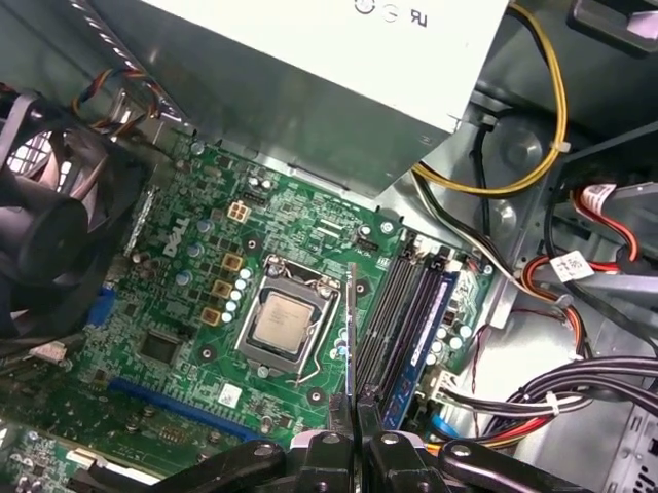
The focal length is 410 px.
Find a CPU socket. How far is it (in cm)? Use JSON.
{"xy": [295, 300], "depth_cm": 25.8}
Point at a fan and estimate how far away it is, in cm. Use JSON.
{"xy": [63, 223], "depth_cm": 15.8}
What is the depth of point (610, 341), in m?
0.23
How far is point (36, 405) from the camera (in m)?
0.20
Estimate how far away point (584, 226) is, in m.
0.28
